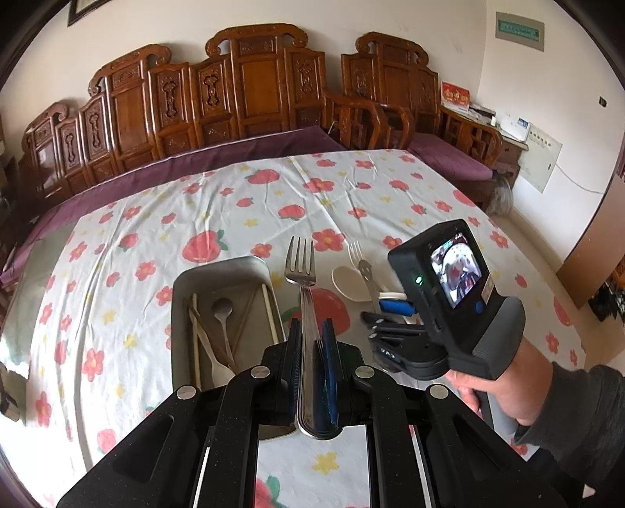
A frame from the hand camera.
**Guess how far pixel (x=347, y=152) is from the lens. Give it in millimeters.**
649 millimeters from the camera.

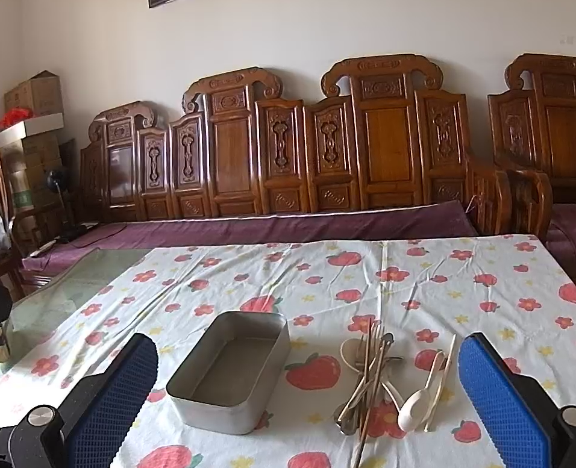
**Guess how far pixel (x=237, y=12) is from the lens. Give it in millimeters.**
1522 millimeters from the camera.

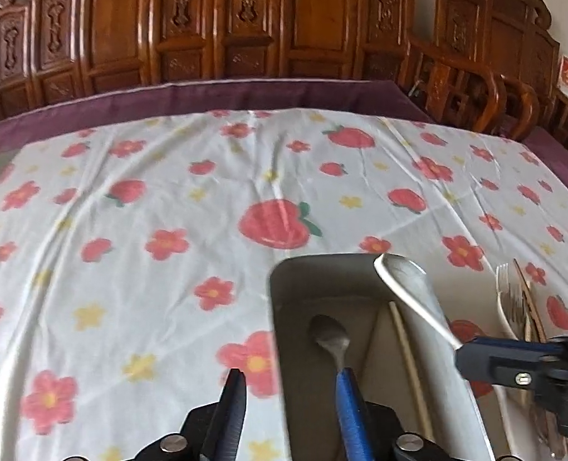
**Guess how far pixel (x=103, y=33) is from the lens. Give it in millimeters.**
944 millimeters from the camera.

